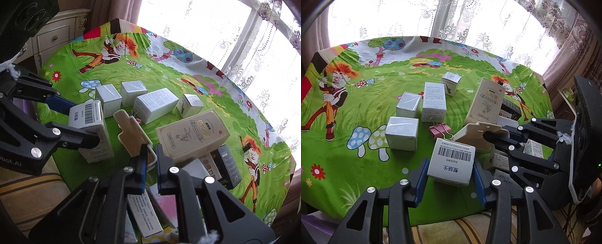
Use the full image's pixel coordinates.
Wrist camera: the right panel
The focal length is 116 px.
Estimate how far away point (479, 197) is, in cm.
7.8
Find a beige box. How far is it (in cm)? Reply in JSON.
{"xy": [486, 101], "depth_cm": 19.3}
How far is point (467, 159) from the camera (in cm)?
10.6
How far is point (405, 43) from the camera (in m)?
0.382
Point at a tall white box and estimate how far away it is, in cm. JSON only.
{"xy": [434, 102], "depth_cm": 19.9}
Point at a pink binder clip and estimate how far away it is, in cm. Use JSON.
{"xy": [440, 129], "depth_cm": 19.3}
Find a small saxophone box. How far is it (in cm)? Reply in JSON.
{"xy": [451, 83], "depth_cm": 25.1}
